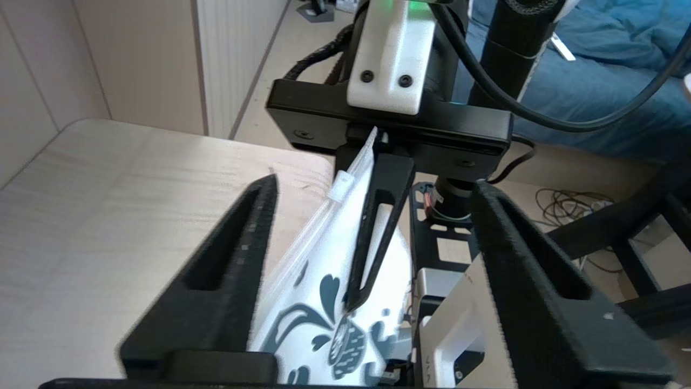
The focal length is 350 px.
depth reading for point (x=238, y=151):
477 millimetres
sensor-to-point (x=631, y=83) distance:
1435 millimetres
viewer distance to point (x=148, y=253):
354 millimetres
